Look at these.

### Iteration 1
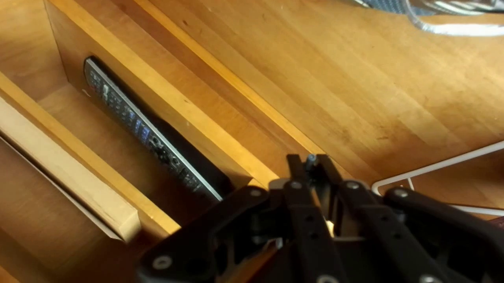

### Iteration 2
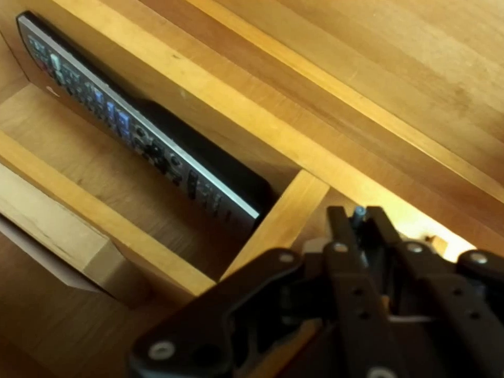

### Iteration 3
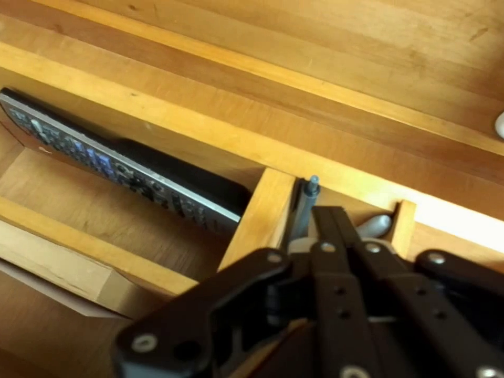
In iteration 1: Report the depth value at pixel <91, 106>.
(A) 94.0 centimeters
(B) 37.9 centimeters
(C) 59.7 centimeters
B
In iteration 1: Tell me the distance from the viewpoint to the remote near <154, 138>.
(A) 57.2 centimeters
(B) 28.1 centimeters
B
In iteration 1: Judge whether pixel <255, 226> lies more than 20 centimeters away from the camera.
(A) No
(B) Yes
A
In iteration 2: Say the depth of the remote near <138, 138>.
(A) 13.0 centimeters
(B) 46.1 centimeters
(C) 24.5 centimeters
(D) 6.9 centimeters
C
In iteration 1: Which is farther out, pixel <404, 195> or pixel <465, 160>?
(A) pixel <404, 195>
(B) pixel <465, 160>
B
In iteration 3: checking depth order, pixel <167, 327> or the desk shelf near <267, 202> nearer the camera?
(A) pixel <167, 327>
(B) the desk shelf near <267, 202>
A
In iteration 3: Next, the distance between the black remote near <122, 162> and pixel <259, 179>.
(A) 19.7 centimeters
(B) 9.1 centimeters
B
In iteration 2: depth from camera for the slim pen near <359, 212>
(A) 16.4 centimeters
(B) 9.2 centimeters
A
